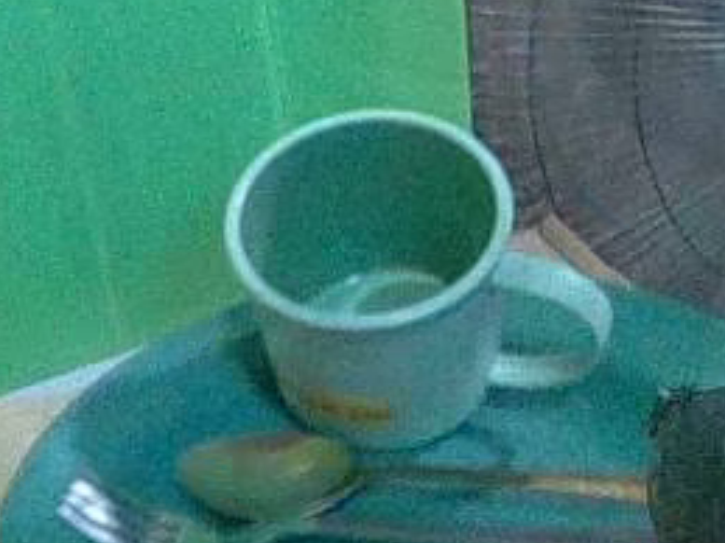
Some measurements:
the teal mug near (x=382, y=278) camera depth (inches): 14.4
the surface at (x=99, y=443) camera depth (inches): 14.0
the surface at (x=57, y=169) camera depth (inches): 15.9
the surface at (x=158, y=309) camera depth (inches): 17.4
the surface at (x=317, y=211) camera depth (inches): 14.3
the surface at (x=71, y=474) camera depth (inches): 13.5
